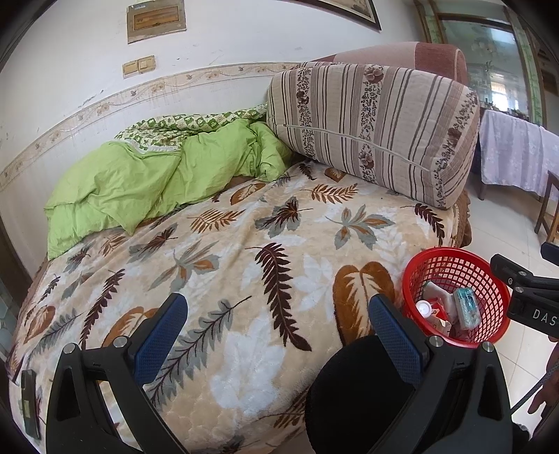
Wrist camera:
the spot at pixel (353, 104) camera range:
505 mm.
d(the spot at pixel (454, 184), the spot at pixel (393, 169)):
172 mm.
front-most of the spot at pixel (351, 265), the spot at pixel (186, 95):
The spot at pixel (351, 265).
estimated depth of the spot at pixel (393, 169):
484 mm.
